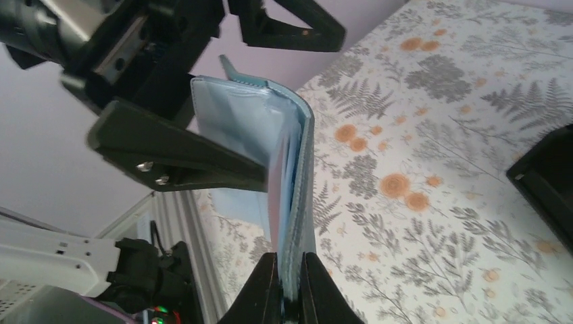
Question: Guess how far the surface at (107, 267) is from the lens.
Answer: I'd say 38.0 centimeters.

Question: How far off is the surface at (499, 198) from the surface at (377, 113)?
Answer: About 23.8 centimeters.

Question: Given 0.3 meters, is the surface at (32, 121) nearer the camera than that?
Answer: nope

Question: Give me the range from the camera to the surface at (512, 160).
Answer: Approximately 37.1 centimeters.

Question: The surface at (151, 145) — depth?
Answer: The depth is 11.6 centimeters.

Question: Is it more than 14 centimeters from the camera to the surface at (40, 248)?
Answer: yep

